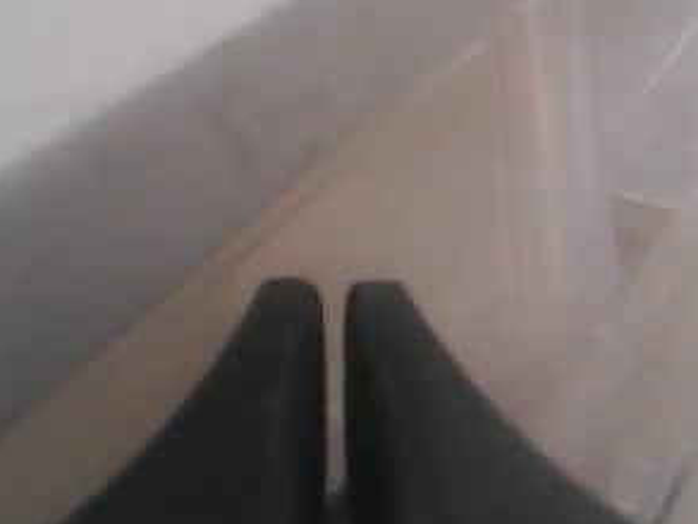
Is it the spot at pixel <201, 472> or the spot at pixel <288, 139> that's closer to the camera?
[a] the spot at pixel <201, 472> [b] the spot at pixel <288, 139>
[a]
How far does the spot at pixel <180, 460> lie from the point of view of this shot?
[a] 4.3 cm [b] 8.3 cm
[b]
Measure the spot at pixel <158, 441> to the spot at pixel <201, 472>, straight line.
0.6 cm
Distance of the spot at pixel <158, 441> from the lens?
[a] 12.6 cm [b] 4.0 cm [c] 8.6 cm [d] 5.9 cm
[c]
What distance is there between the spot at pixel <182, 120> and the spot at pixel <29, 228>?
1.8 cm
Depth estimate for the spot at pixel <182, 120>, please.
[a] 3.8 cm [b] 6.2 cm [c] 10.2 cm [d] 2.3 cm
[c]
What's the range from the camera to the spot at pixel <29, 228>?
[a] 15.0 cm [b] 9.0 cm
[b]
